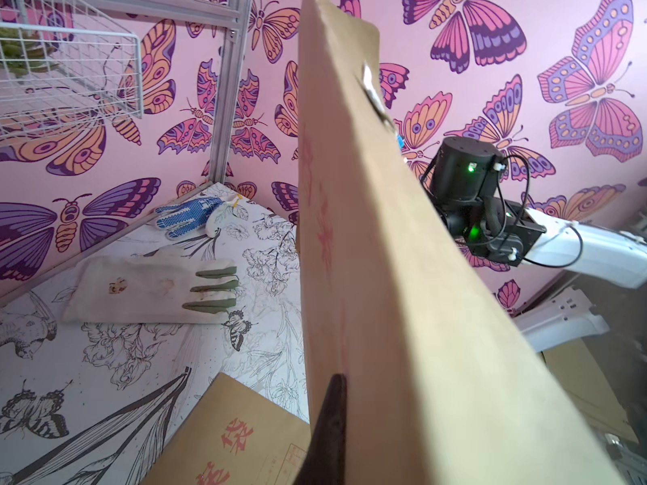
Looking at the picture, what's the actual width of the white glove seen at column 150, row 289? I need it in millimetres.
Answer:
133 millimetres
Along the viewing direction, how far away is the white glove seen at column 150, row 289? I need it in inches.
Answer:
20 inches
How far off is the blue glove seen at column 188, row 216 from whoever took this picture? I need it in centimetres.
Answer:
66 centimetres
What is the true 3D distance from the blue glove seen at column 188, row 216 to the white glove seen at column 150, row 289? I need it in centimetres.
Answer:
21 centimetres
